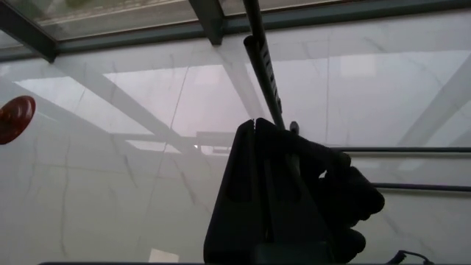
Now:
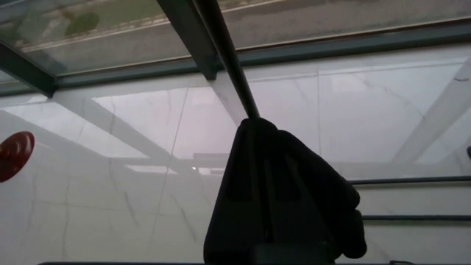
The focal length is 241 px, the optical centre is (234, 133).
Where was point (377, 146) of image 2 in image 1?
[390, 115]
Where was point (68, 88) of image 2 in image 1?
[69, 53]
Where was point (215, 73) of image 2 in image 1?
[220, 38]
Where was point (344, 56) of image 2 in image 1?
[359, 22]
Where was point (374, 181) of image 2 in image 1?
[385, 149]
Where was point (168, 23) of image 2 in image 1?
out of view
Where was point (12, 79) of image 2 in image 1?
[15, 43]
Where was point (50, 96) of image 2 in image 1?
[51, 62]
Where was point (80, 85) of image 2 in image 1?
[82, 51]
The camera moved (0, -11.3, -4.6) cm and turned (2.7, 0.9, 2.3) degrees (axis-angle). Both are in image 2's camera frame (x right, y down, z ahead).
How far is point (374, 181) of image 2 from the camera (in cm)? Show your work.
In image 1: (385, 149)
Lens distortion: small
Without the rotation = (385, 149) rotated by (-2.7, -0.9, -2.3) degrees = (381, 154)
Disparity in y = 154 − 181 = -27 px
Pixels from centre = 154 − 133 = 21 px
Depth = (focal length × move down − pixels from centre × move ahead) / disparity = (241 × (-11.3) − 21 × (-4.6)) / (-27) = (-2723.3 − (-96.6)) / (-27) = -2626.7 / (-27) = 97.3 cm
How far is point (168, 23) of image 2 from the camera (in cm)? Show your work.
In image 1: out of view, so can't triangulate
Estimated depth ≈ 128.6 cm
